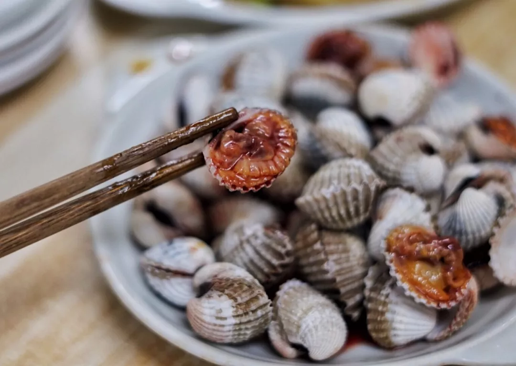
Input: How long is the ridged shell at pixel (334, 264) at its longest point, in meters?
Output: That's around 0.033 m.
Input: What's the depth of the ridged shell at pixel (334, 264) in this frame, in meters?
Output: About 0.245 m.
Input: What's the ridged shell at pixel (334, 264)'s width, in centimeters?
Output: Probably around 2.2 cm.
